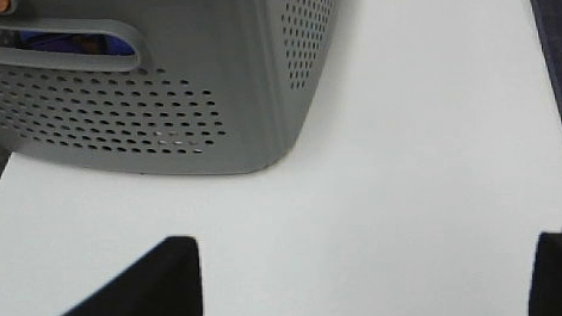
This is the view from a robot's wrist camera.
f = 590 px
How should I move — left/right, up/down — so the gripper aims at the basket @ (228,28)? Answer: 69 millimetres left, 8 millimetres up
